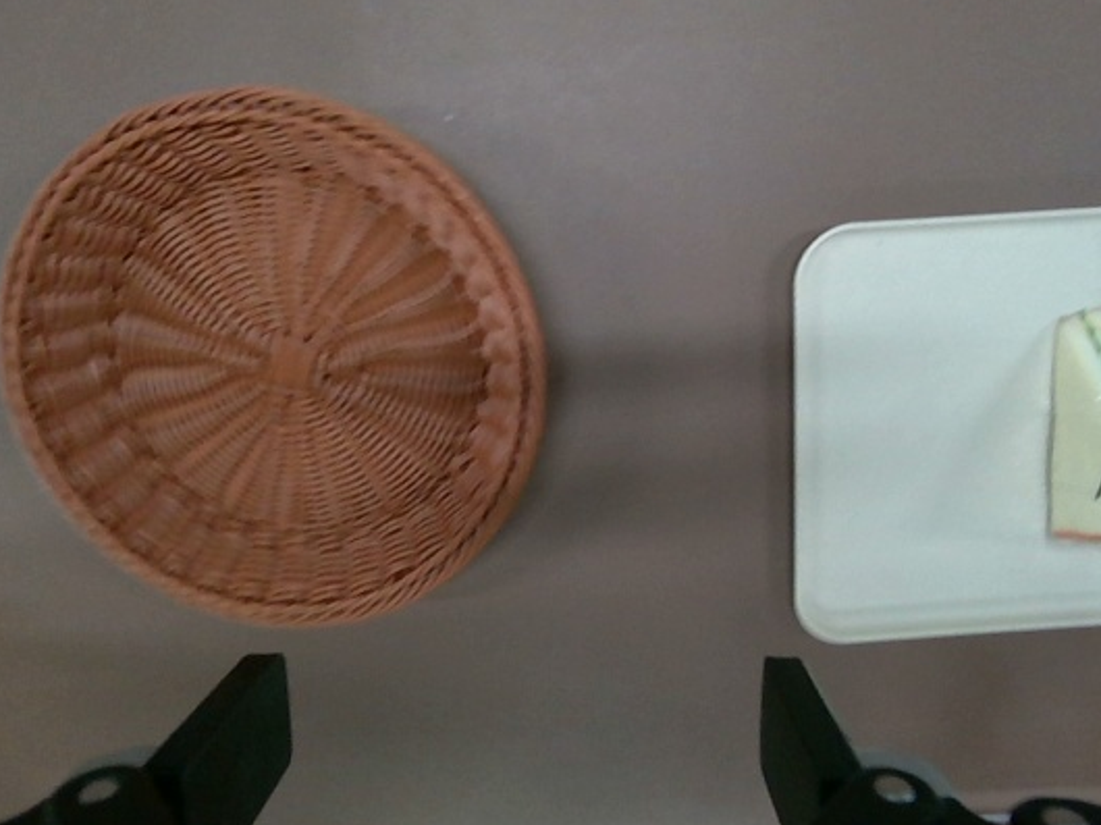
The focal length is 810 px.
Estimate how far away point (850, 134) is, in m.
0.455
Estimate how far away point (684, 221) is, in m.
0.466
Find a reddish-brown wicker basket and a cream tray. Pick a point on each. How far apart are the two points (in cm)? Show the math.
Reddish-brown wicker basket: at (264, 348), depth ≈ 47.2 cm
Cream tray: at (898, 524), depth ≈ 51.3 cm
Difference across the image ≈ 40.3 cm
Depth difference = 51.3 − 47.2 = 4.1 cm
Straight-line distance = √(difference across the image² + depth difference²) = √(40.3² + 4.1²) = 40.5 cm
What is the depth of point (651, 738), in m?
0.552
